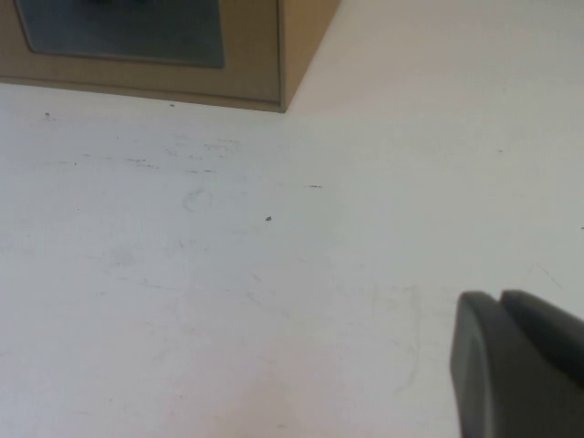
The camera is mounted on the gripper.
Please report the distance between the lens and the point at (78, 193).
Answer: It's roughly 15.3 in from the lens.
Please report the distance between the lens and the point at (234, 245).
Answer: It's roughly 13.4 in from the lens.
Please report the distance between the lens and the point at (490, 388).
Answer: It's roughly 3.2 in from the lens.
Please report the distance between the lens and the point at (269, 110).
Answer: It's roughly 18.4 in from the lens.
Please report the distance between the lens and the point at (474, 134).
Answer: It's roughly 17.0 in from the lens.
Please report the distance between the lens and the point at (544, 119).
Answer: It's roughly 17.5 in from the lens.
